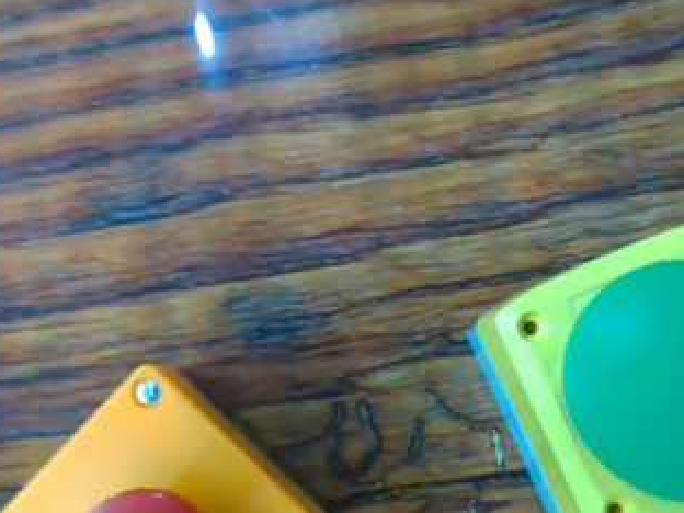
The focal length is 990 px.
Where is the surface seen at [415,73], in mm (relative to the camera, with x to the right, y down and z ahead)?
(26, -64, 347)

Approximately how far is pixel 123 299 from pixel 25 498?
0.088 meters

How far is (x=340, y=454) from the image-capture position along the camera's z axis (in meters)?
0.330

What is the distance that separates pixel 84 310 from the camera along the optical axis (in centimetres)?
33.7

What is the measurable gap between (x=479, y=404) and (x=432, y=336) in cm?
2.7

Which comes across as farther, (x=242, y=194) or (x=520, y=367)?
(x=242, y=194)

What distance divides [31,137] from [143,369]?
11.7cm

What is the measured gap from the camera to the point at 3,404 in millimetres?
334

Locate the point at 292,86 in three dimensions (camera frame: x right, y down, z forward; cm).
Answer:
(-1.7, -5.9, 34.7)

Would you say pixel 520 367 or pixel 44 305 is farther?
pixel 44 305

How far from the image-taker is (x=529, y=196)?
1.117 feet

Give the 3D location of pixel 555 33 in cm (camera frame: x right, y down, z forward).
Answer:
(7.4, -7.7, 34.8)

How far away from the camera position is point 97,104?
347 millimetres

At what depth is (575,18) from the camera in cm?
34.8

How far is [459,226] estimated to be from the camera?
33.9cm

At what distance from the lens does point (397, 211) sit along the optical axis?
1.116 feet

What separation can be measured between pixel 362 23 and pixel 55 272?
0.452 ft

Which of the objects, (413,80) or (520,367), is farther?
(413,80)

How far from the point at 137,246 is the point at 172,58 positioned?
68 millimetres

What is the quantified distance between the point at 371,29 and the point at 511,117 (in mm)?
58

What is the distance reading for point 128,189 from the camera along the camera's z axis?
343 millimetres
